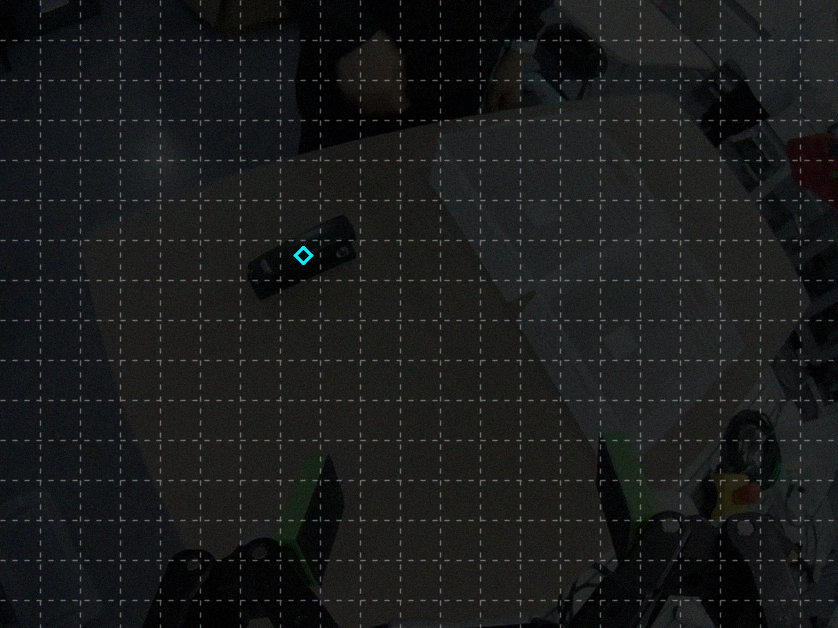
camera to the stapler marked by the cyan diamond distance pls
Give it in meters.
Around 0.460 meters

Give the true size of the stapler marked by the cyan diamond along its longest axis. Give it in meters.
Around 0.117 meters

